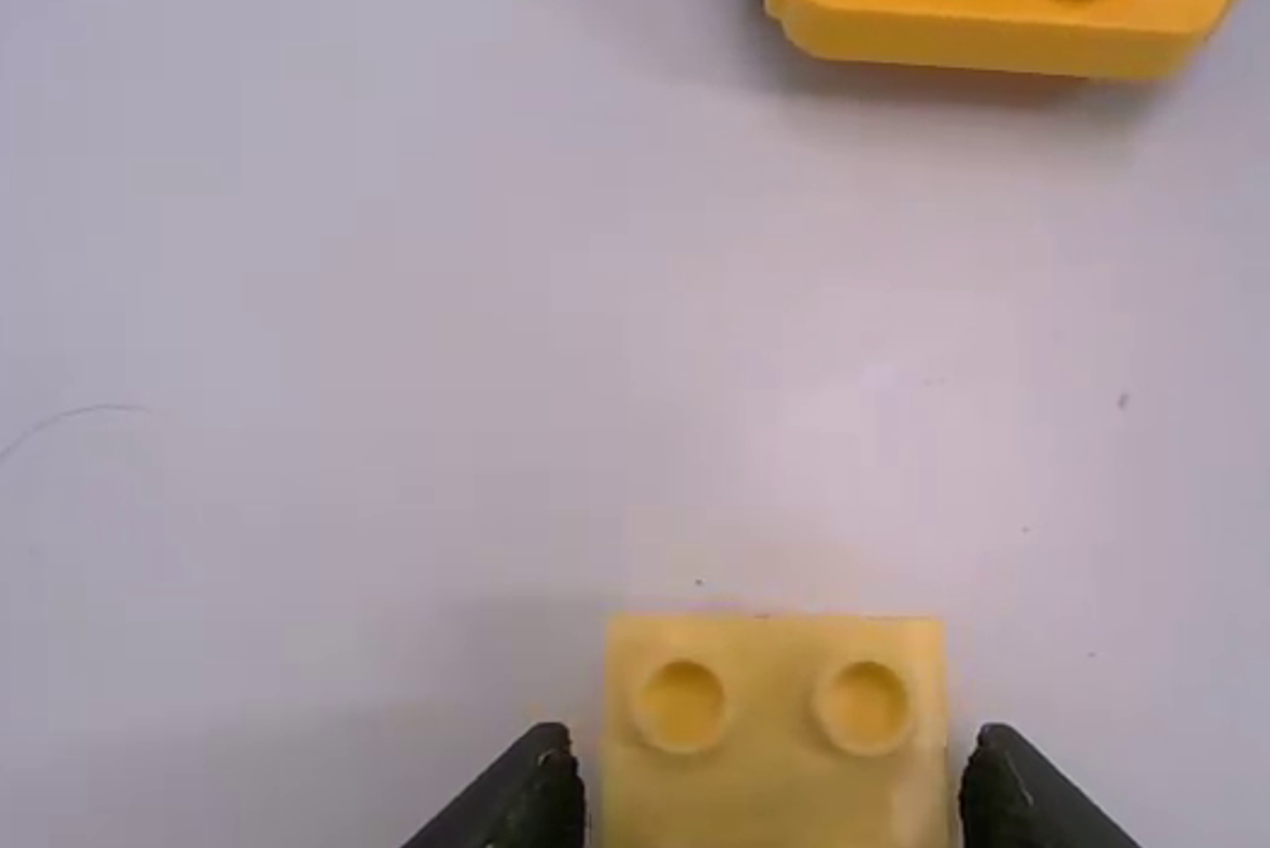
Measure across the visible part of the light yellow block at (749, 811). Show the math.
Actual size ~ 3.3 cm
Endpoints: (602, 811), (947, 811)
Apparent size = 947 - 602 = 345 px
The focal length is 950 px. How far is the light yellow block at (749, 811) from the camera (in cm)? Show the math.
Depth = focal length * actual size / apparent size = 950 * 3.3 / 345 = 9.1 cm
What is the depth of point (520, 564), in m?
0.109
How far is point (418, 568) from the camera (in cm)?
10.9
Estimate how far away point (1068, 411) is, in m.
0.115
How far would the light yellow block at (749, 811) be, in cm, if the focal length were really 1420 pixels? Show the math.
Depth = focal length * actual size / apparent size = 1420 * 3.3 / 345 = 13.6 cm
